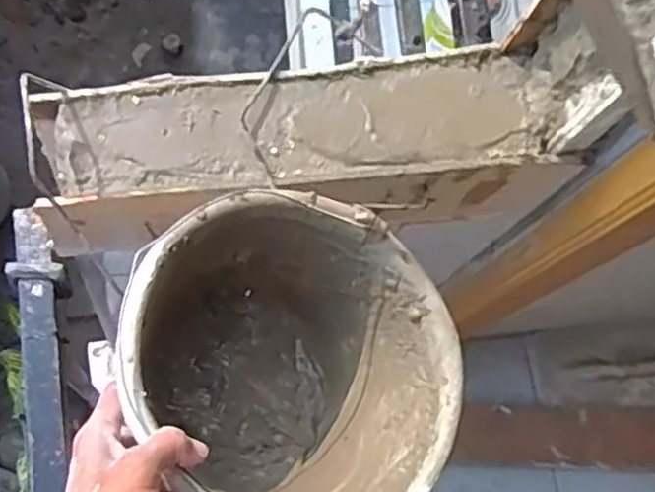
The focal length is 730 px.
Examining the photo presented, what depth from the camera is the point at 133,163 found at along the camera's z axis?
0.646 metres

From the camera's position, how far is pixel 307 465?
61.6 centimetres

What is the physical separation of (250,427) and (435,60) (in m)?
0.372

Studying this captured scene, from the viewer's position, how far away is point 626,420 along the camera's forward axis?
169.4cm

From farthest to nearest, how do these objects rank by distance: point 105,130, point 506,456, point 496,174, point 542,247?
point 506,456
point 542,247
point 496,174
point 105,130

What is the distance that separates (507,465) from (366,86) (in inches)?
45.64

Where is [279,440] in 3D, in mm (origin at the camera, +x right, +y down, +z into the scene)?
(-44, 167, 625)

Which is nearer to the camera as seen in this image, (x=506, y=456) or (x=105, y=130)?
(x=105, y=130)

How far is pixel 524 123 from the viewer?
2.376 feet

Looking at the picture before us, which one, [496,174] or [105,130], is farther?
[496,174]

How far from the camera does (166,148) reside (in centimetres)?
65.6

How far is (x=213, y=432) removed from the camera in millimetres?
600

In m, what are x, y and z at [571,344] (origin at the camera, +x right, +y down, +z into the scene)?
(0.489, 0.216, 1.699)

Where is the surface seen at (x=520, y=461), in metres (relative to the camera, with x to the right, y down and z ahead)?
(0.385, 0.459, 1.642)

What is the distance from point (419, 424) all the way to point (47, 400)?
1.215ft

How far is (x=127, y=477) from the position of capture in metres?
0.405

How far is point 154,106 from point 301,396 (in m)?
0.295

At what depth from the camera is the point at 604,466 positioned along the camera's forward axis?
167.5 centimetres

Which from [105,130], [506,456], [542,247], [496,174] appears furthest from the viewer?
[506,456]

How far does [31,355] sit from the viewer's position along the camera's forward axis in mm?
699

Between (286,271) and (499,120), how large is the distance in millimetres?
244

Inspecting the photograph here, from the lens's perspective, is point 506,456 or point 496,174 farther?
point 506,456

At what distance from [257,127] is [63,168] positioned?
0.179m
